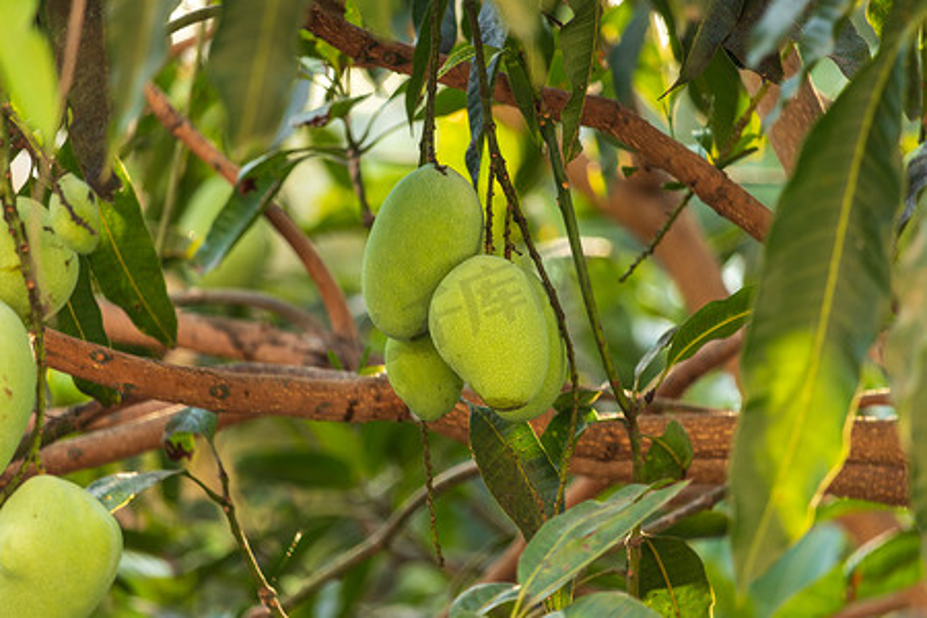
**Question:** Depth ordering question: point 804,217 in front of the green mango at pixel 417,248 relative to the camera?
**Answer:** Yes

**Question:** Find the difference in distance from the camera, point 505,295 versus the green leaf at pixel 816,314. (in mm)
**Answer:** 196

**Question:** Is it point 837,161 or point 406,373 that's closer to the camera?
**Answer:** point 837,161

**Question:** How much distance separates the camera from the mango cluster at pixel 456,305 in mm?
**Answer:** 914

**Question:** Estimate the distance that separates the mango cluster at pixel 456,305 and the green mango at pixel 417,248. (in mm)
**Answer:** 49

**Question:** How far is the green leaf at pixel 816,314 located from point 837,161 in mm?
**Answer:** 63

